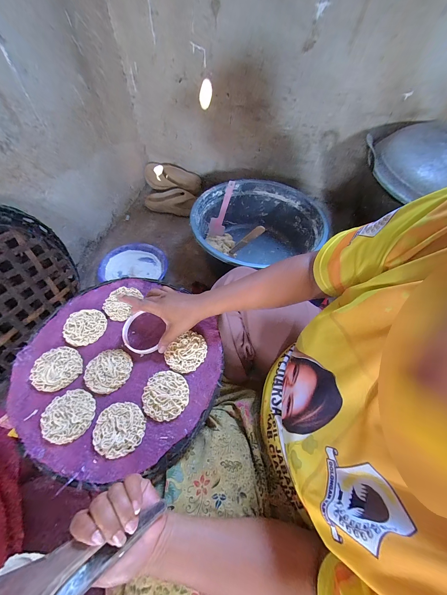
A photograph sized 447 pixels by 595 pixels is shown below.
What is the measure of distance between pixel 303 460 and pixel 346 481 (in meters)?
0.047

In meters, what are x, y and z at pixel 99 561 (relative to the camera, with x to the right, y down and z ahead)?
(-0.124, 0.266, 0.233)

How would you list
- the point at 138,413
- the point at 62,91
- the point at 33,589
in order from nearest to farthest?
the point at 33,589, the point at 138,413, the point at 62,91

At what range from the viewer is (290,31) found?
61.8cm

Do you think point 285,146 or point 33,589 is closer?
point 33,589

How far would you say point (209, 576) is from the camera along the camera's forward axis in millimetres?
260

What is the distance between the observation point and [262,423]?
402 mm

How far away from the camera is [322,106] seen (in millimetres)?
754

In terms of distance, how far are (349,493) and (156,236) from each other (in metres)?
0.890

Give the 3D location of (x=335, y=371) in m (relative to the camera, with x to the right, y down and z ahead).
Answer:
(0.126, 0.084, 0.263)

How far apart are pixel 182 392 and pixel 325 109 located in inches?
37.24

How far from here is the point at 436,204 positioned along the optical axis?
0.217 meters

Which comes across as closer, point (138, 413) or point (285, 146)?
point (138, 413)

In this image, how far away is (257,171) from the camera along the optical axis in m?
1.004

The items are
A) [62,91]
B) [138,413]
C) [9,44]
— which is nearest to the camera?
[138,413]

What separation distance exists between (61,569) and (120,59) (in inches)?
45.03

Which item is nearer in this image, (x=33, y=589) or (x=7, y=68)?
(x=33, y=589)

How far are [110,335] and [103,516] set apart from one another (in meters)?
0.271

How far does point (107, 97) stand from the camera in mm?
736

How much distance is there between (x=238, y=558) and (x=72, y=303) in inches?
19.06

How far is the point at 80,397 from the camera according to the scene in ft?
1.256

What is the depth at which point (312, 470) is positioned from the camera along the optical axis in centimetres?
24.1

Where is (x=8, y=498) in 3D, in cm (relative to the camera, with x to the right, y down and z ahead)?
(-40.8, 38.3, 44.1)
